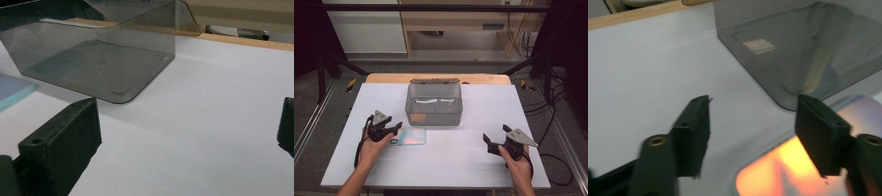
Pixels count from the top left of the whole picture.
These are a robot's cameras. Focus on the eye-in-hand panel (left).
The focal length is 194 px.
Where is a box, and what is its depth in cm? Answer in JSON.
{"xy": [93, 53], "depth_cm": 20.9}
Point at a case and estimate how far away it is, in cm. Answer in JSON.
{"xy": [0, 90], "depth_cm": 28.2}
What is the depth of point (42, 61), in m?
0.263
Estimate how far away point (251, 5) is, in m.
1.238
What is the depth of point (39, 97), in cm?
26.5
